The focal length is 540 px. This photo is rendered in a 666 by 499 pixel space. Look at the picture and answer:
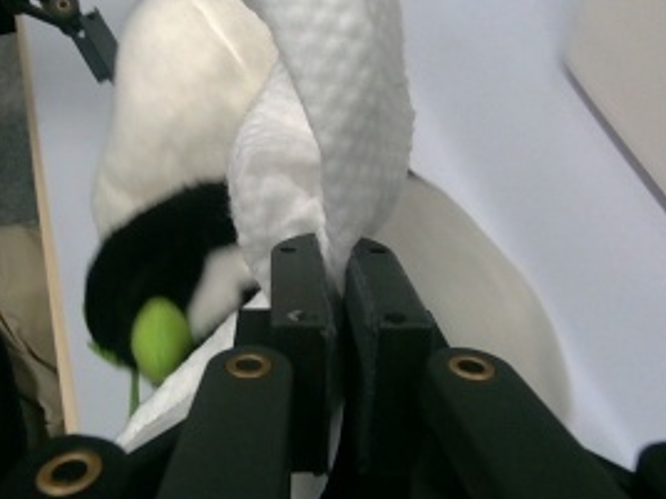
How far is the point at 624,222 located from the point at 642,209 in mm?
13

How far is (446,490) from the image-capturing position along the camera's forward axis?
2.77 inches

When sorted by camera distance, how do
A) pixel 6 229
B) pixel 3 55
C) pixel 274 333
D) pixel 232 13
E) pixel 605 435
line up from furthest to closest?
1. pixel 3 55
2. pixel 6 229
3. pixel 605 435
4. pixel 232 13
5. pixel 274 333

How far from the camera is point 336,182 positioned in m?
0.101

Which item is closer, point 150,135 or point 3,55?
point 150,135

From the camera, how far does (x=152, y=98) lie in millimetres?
175

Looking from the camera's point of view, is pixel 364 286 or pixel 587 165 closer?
pixel 364 286

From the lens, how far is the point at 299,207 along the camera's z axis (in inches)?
4.51

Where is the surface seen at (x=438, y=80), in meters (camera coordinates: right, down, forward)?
(0.068, -0.111, 0.360)

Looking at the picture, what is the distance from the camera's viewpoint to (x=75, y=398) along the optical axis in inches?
10.07

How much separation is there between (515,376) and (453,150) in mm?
274

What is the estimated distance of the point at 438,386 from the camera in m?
0.069

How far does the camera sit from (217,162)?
0.578ft

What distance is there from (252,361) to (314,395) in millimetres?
12

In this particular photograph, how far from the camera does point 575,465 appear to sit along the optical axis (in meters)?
0.056

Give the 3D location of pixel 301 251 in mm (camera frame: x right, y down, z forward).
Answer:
(-6, 0, 100)

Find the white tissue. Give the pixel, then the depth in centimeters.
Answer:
[324,115], 9.4 centimeters

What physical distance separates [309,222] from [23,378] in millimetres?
353
